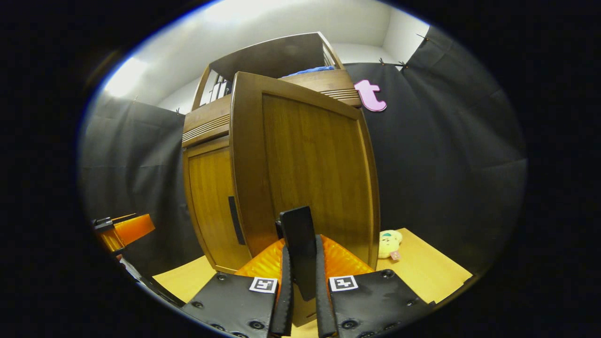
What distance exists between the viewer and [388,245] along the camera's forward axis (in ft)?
1.560

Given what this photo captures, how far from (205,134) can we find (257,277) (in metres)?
0.394

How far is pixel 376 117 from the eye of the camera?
0.801 metres

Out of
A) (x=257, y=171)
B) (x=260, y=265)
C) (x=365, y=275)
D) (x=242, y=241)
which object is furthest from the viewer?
(x=242, y=241)

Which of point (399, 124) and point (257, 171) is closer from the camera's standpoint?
point (257, 171)

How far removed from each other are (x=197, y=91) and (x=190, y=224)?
3.293 ft

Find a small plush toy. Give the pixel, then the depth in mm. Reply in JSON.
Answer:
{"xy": [389, 243], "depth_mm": 483}

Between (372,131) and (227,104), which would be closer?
(227,104)

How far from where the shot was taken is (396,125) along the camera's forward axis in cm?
76.8

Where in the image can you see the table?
(422, 267)

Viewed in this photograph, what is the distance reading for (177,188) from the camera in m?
0.818

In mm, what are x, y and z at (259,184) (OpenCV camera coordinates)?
(-39, 13, 139)

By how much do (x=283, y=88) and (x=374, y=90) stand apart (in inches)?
38.50

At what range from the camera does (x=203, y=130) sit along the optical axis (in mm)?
331

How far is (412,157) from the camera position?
738 millimetres

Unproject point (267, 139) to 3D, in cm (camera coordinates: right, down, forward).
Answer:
(-3.5, -3.9, 15.0)

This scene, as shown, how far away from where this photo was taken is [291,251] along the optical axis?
10.3cm

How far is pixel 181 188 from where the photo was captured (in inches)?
32.26

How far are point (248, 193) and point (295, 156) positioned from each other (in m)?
0.071
